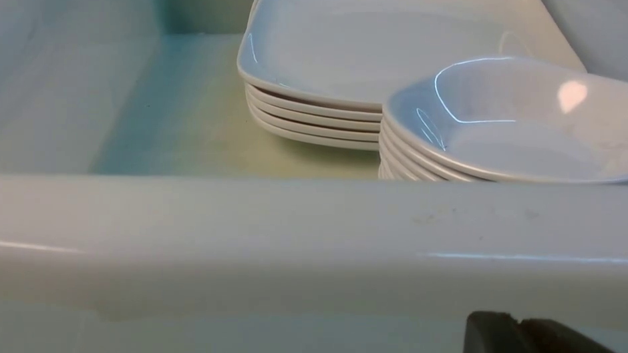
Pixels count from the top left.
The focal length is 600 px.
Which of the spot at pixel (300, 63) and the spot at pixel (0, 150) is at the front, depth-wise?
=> spot at pixel (0, 150)
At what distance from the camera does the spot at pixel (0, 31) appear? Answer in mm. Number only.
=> 299
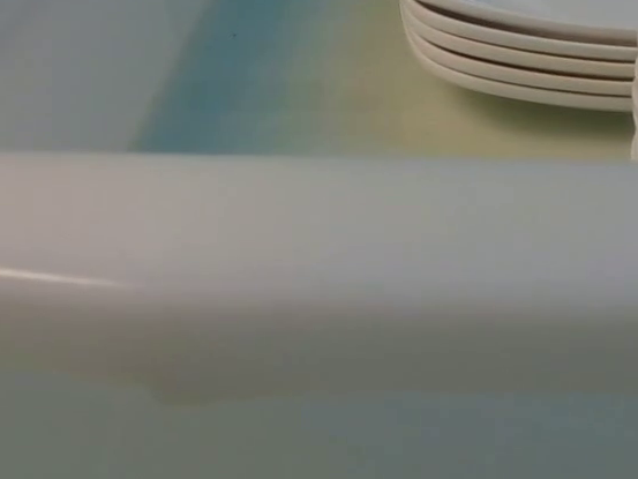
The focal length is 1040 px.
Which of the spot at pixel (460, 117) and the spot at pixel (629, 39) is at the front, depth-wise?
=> spot at pixel (629, 39)
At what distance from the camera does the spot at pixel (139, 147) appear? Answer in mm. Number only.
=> 422
